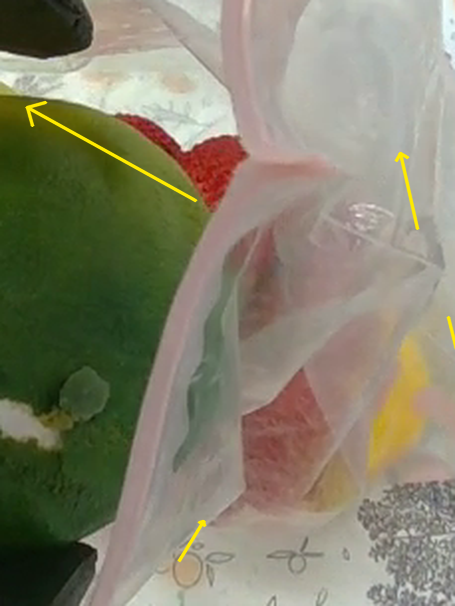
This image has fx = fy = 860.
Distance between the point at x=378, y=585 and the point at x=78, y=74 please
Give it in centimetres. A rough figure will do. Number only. 28
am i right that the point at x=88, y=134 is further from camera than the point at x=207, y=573 no
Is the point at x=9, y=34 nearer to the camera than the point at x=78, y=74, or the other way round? point at x=9, y=34
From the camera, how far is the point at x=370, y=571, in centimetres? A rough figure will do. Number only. 33
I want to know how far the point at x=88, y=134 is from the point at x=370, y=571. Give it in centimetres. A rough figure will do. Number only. 25
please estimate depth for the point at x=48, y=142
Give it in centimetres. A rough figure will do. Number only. 12
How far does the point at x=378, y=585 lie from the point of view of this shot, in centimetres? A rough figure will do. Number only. 33
